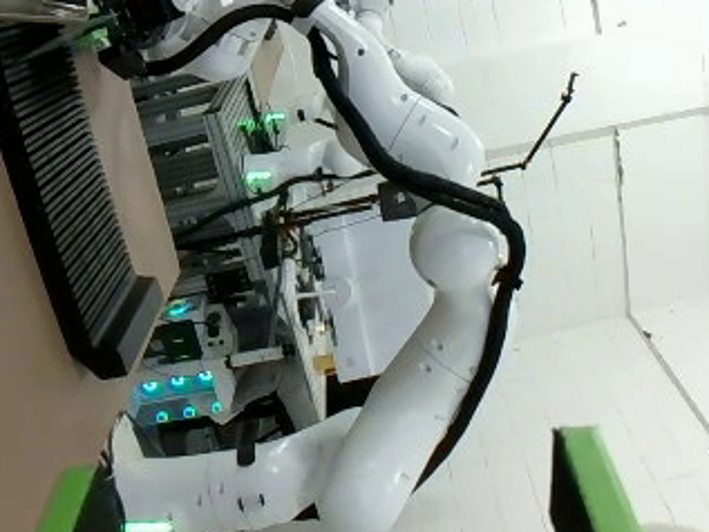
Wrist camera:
depth reading for point (341,289) = 2.78 metres
depth reading for point (658,441) = 3.76 metres
depth reading for point (593,128) = 4.33 metres
depth reading for point (616,258) = 4.67 metres
depth reading for point (296,356) = 2.78 metres
depth reading for point (647,200) = 4.51 metres
spatial distance point (531,392) to point (296,356) = 2.08 metres
